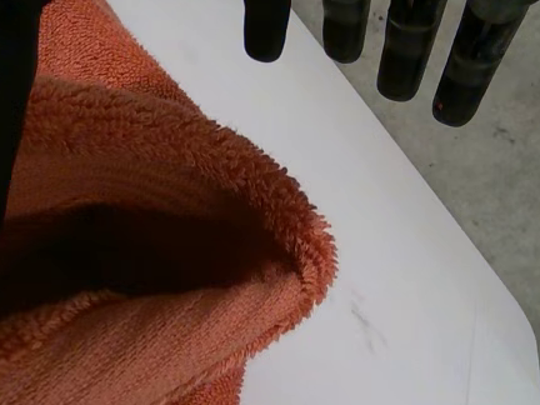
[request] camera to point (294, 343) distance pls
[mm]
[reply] 256 mm.
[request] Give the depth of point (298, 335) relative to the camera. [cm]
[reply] 26.3 cm.
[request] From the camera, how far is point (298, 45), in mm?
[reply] 585 mm.
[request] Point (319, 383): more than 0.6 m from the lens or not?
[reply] No.
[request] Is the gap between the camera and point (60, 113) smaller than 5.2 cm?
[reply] No.
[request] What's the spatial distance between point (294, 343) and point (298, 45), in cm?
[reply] 41.7 cm.
